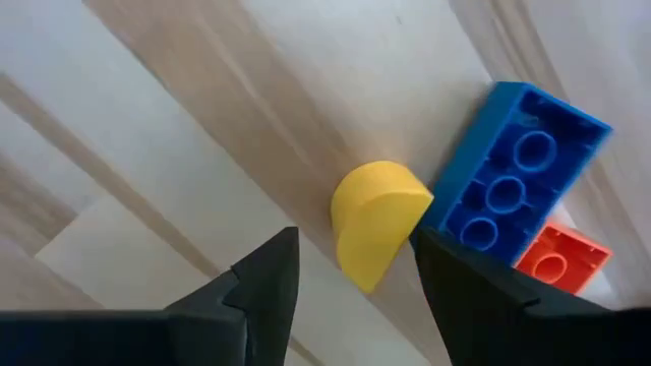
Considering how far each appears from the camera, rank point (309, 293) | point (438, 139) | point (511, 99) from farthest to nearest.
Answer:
1. point (309, 293)
2. point (438, 139)
3. point (511, 99)

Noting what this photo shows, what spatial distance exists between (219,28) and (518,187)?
0.107 m

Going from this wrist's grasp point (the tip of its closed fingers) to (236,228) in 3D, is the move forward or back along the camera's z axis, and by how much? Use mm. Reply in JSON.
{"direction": "forward", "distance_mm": 18}

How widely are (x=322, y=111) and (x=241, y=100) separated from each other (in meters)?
0.028

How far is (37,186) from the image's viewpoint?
116 millimetres

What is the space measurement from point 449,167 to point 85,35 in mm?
126

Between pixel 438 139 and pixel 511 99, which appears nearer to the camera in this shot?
pixel 511 99

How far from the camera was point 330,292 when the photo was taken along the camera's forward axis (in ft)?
0.467

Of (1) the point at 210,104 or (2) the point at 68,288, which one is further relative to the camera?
(2) the point at 68,288

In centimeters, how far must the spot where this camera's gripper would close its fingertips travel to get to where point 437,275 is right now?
2.9

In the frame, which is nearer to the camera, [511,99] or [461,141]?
[511,99]

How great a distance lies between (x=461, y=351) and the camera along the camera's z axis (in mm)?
76

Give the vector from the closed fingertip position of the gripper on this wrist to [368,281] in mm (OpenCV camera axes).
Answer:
(2, 14, 3)

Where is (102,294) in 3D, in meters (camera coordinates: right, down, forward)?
(-0.094, 0.045, 0.134)

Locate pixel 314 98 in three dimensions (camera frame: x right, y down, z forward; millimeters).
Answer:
(-5, -30, 112)

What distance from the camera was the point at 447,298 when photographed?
0.082m

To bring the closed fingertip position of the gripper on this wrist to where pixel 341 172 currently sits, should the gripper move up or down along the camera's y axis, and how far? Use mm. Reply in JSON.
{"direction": "up", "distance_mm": 23}

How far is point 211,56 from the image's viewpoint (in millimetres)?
105

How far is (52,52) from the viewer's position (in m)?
0.101

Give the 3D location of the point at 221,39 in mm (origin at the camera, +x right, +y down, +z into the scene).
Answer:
(-34, -46, 103)

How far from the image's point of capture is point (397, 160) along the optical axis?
12.2 cm

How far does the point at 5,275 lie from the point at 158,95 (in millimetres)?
98

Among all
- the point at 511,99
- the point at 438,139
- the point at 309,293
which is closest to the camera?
the point at 511,99

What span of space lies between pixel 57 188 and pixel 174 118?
2.02 inches

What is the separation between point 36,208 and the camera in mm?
119

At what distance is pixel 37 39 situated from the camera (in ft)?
0.326

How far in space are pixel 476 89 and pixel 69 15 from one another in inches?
5.18
